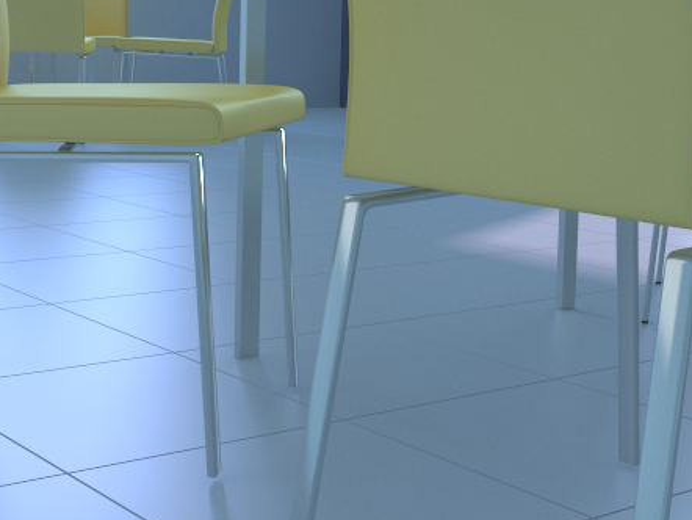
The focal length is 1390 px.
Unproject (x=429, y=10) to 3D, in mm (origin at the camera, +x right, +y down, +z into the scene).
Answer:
(64, -191, 1052)

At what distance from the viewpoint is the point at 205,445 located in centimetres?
141

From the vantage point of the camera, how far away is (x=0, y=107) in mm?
1397

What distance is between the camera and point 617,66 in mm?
932

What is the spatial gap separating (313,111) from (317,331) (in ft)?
17.0

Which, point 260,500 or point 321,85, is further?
point 321,85

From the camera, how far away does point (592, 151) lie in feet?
3.12

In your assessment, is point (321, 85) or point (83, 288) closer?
point (83, 288)

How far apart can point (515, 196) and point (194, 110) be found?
45 centimetres

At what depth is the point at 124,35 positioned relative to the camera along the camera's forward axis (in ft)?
20.9

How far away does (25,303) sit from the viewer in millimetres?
2248

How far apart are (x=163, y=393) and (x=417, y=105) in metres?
0.77

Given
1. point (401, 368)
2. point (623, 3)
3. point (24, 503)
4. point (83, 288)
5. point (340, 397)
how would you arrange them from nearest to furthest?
point (623, 3), point (24, 503), point (340, 397), point (401, 368), point (83, 288)

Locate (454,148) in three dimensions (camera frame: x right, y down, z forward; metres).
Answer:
(0.08, -0.08, 1.05)

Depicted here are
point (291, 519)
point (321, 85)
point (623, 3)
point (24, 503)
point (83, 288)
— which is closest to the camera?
point (623, 3)

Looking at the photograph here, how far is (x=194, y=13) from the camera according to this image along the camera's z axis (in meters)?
6.99

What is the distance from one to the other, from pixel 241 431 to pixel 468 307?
2.59 ft

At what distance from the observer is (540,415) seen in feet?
5.51

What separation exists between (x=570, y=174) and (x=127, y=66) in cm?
564

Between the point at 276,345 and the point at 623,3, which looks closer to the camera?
the point at 623,3

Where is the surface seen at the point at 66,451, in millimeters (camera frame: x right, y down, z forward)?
(-296, 202, 1498)

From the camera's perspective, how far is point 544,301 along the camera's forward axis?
2.37m

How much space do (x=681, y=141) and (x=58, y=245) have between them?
207 cm
